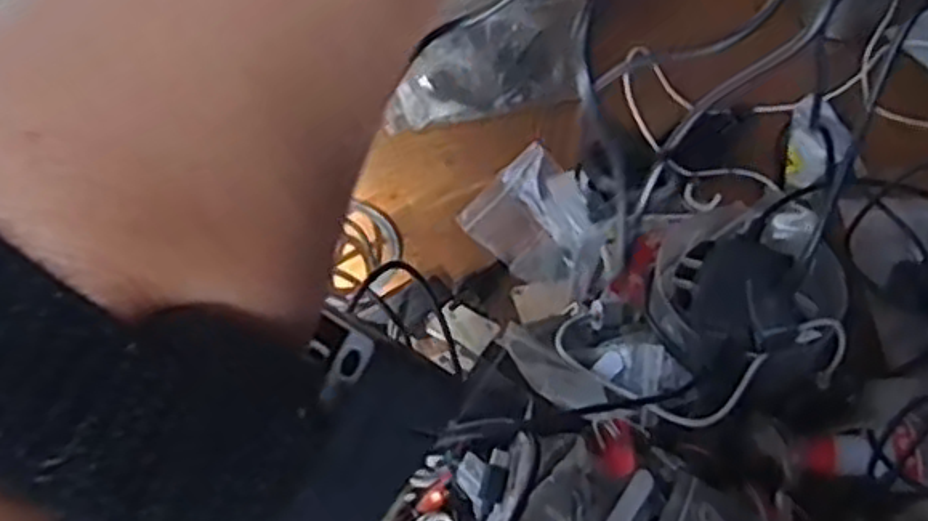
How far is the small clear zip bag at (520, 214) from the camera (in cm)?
53.5
